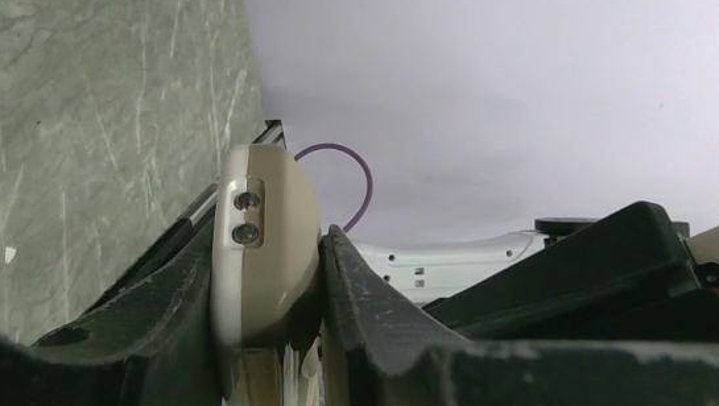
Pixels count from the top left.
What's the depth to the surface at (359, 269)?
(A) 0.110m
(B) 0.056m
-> A
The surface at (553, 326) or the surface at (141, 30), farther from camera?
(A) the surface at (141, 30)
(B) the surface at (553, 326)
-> A
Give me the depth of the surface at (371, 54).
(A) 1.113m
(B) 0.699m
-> B
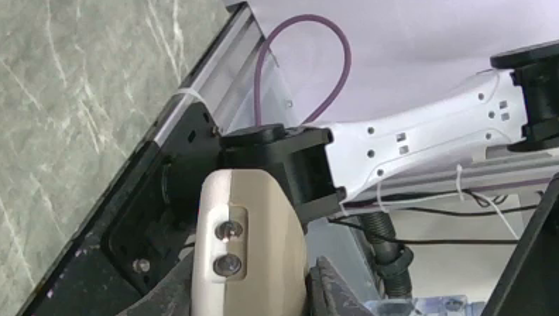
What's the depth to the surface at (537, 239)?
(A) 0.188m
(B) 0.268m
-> A
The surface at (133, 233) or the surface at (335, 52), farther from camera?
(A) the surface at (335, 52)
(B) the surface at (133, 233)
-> A
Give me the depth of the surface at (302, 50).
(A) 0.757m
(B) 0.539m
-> A
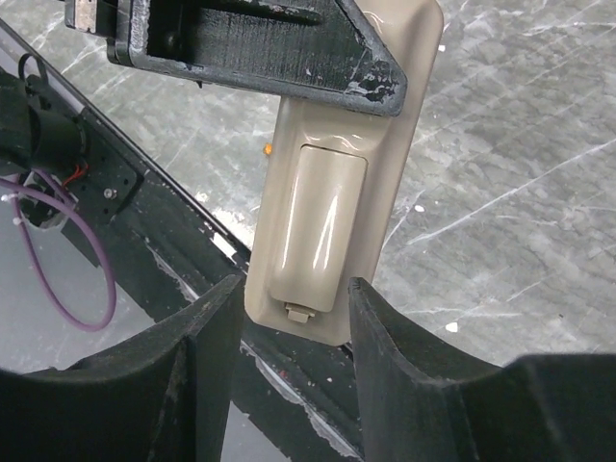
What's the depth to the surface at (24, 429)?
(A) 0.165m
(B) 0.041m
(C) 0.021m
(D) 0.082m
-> B
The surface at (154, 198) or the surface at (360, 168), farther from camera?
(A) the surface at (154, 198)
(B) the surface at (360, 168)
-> A
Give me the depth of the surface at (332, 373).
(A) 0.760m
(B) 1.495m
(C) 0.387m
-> C
